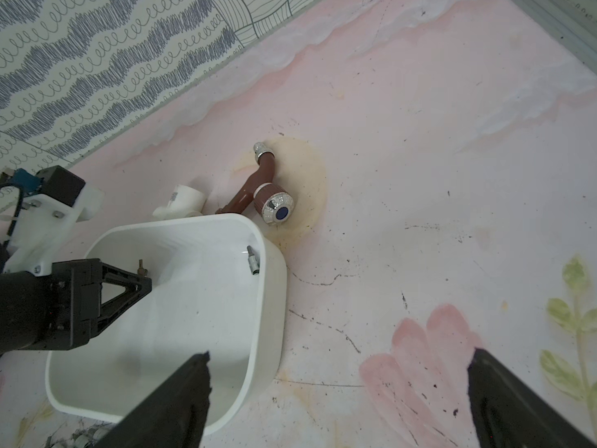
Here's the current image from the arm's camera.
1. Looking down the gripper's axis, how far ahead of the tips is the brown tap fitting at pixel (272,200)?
approximately 0.198 m
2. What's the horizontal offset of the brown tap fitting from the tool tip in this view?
left by 0.068 m
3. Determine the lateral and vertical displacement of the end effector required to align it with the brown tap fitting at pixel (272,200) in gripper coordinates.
left by 0.068 m / down by 0.033 m
